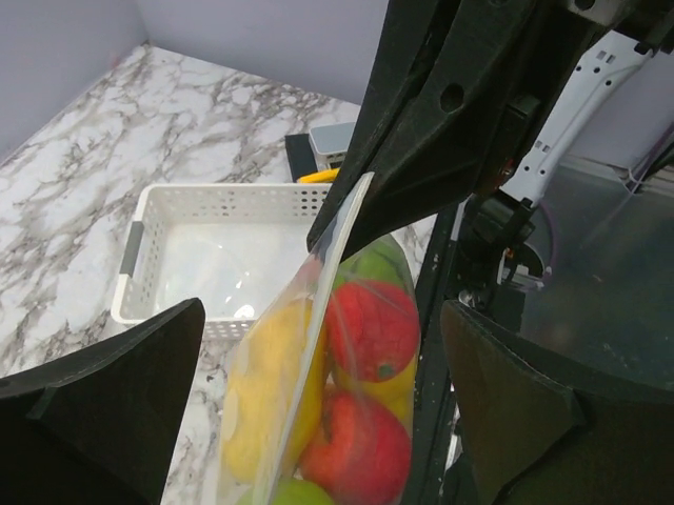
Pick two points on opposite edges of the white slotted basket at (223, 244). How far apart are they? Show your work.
Actual size ≈ 21.3 cm
Edges: (220, 184), (220, 337)
Size in the image = 337 - 184 = 153 px
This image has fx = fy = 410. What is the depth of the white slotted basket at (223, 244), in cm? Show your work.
Distance from the camera = focal length * actual size / size in the image = 410 * 21.3 / 153 = 57.1 cm
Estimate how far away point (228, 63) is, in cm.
89.3
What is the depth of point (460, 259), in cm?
63.3
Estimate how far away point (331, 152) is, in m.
0.681
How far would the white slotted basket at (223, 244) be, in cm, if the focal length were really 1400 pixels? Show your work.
Distance from the camera = focal length * actual size / size in the image = 1400 * 21.3 / 153 = 194.9 cm
